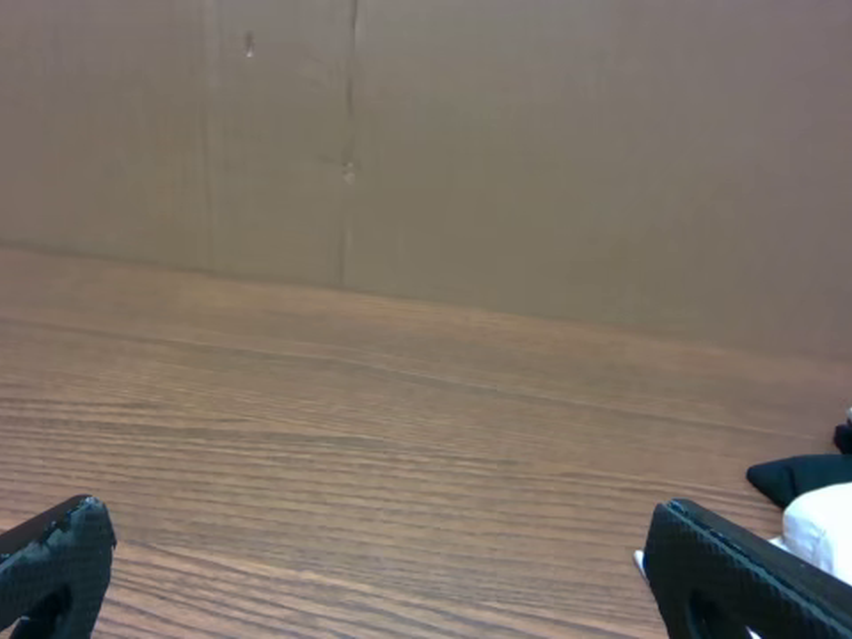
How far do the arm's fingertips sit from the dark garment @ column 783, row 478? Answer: About 406 millimeters straight-line.
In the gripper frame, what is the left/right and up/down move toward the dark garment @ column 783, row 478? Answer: It's 272 millimeters right and 188 millimeters down.
